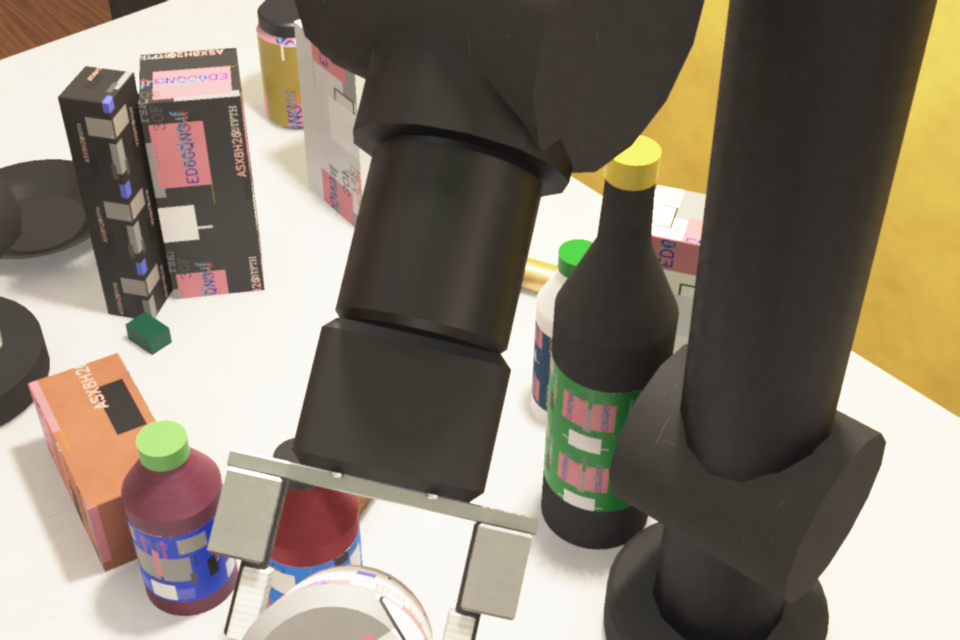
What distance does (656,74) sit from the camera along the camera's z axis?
0.485 meters

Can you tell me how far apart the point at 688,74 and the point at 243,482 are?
1.016 meters

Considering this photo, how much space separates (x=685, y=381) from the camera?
683mm

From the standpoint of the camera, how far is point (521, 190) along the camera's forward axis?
450 mm

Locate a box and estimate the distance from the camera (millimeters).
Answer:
(117, 189), 965 millimeters

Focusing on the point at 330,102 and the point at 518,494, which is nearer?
the point at 518,494

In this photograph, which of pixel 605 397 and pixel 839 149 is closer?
pixel 839 149

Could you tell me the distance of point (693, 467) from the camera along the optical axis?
2.277 ft

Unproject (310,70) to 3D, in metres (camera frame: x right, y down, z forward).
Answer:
(-0.144, -0.212, 1.094)

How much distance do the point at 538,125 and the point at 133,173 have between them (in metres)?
0.608

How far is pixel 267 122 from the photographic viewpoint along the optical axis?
50.29 inches

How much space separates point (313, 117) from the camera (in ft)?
3.696

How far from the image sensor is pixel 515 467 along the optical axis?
0.937 meters

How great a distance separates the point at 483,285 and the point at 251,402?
576 millimetres

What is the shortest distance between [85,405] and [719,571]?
0.444 meters

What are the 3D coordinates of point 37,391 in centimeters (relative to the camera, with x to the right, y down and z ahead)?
(-30.8, 5.0, 89.7)

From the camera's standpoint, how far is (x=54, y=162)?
3.888 ft

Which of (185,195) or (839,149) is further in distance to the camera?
(185,195)
